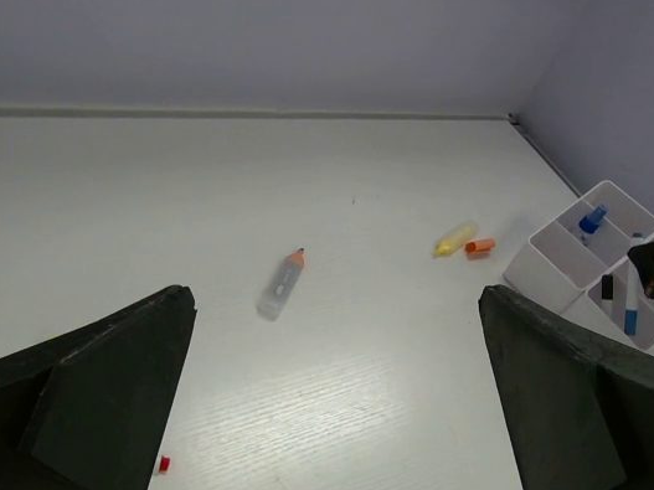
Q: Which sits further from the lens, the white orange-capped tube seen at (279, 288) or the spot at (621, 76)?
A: spot at (621, 76)
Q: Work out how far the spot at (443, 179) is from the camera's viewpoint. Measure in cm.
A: 77.1
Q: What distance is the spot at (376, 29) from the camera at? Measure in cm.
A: 75.0
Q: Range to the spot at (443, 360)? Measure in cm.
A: 53.8
